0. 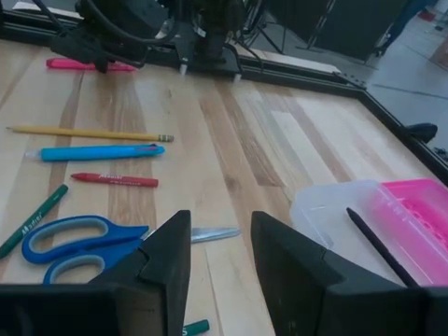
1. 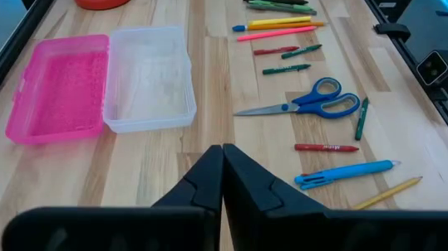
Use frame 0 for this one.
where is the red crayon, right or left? Left
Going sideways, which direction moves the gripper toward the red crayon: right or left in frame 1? Right
